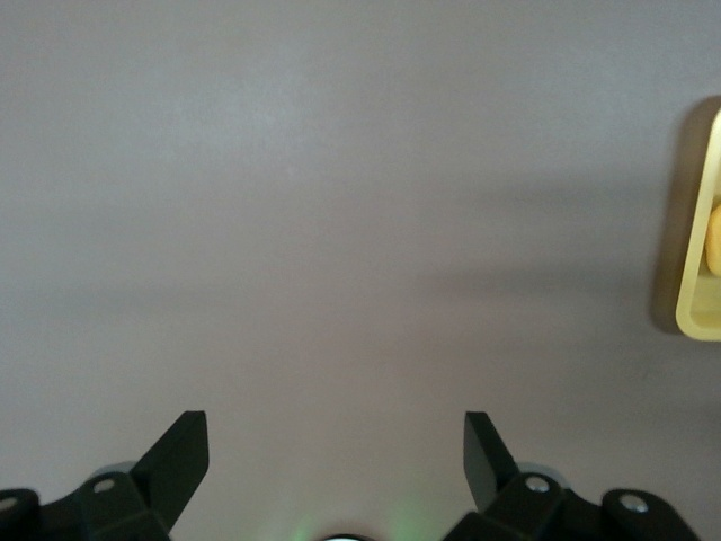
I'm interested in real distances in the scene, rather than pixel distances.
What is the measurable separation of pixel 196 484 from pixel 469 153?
423 millimetres

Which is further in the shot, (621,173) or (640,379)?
(640,379)

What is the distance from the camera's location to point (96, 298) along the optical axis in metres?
0.565

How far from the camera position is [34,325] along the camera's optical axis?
1.919 feet

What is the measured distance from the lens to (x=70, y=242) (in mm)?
547

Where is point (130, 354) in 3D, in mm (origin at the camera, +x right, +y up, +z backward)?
(-314, -106, -582)

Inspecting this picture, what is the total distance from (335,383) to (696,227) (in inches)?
17.55

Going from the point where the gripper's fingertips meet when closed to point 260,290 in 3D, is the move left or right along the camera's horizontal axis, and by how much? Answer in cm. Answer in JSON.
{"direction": "left", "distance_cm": 11.7}

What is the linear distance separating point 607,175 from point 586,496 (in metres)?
0.417

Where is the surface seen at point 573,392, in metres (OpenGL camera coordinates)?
(0.260, -0.145, -0.536)

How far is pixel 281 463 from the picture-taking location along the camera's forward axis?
1.991 feet

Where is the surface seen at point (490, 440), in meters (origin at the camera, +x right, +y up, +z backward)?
(0.037, -0.049, -0.129)

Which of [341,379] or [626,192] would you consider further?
[341,379]

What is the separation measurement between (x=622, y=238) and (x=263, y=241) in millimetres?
410

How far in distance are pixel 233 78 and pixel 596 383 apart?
554 mm

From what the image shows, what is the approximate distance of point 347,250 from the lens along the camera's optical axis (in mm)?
516

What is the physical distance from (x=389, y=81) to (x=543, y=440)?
0.474 m

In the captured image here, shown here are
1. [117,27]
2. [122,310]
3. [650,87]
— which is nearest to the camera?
[650,87]

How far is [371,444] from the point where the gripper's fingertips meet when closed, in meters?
0.452

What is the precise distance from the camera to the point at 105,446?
2.065 ft

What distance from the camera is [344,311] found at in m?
0.537

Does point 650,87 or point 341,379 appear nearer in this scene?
point 650,87

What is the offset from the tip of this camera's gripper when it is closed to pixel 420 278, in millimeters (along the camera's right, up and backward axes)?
(77, 58, -352)

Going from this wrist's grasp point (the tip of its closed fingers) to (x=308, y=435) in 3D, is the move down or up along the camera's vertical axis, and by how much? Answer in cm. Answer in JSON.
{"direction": "down", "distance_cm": 15.5}

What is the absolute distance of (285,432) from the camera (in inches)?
23.31

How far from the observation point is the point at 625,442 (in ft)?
1.794

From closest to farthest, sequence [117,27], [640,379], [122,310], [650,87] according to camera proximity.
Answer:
[650,87]
[117,27]
[640,379]
[122,310]
